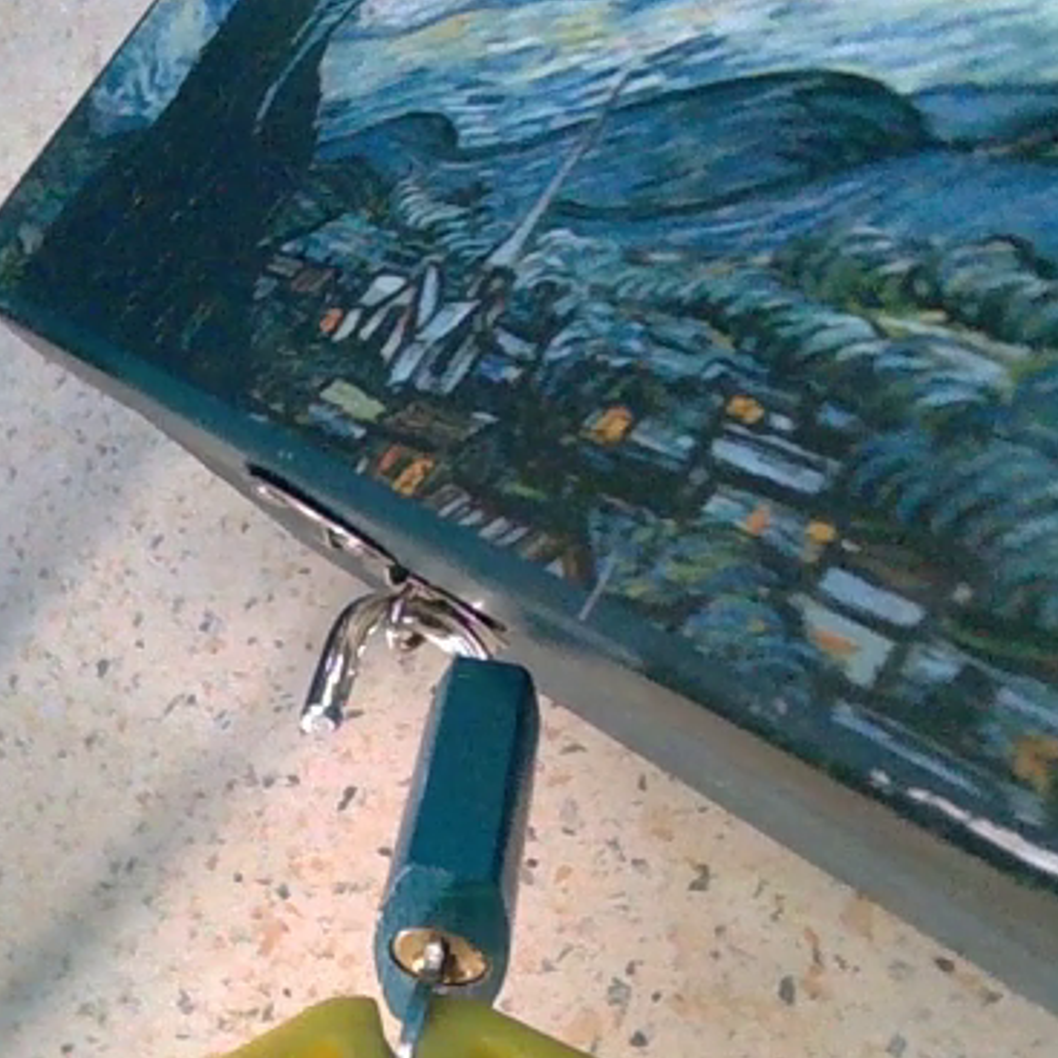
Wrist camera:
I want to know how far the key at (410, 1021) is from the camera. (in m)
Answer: Approximately 0.087 m
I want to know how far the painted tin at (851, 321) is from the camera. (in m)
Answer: Approximately 0.076 m
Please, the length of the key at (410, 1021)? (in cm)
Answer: Approximately 3.0 cm
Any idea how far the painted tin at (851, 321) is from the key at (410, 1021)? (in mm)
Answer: Approximately 60 mm
